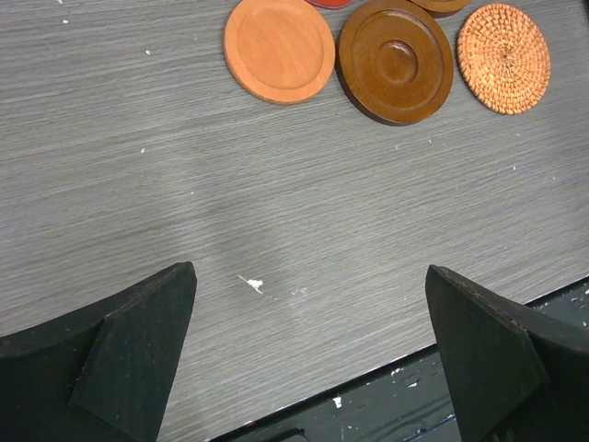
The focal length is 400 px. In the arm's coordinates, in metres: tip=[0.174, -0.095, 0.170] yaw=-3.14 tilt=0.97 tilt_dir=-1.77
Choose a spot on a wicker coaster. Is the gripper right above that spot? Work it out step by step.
Wicker coaster: at (502, 45)
Where the gripper would land: (250, 259)
Gap right in the image ≈ 0.236 m
Gap up in the image ≈ 0.203 m
Image right, in the arm's axes = (cos(yaw), sin(yaw)) = (cos(-3.14), sin(-3.14)) = (-1.000, -0.002)
Image up, in the arm's axes = (-sin(yaw), cos(yaw)) = (0.002, -1.000)
Move = gap right × image right + gap up × image up = 0.236 × (-1.000, -0.002) + 0.203 × (0.002, -1.000) = (-0.236, -0.203) m
New position = tip + move = (0.174, -0.095) + (-0.236, -0.203) = (-0.062, -0.298) m
Distance to move = √((-0.236)² + (-0.203)²) = 0.311 m
Lined up (within 0.02 m)? 0.311 ≥ 0.02, so no
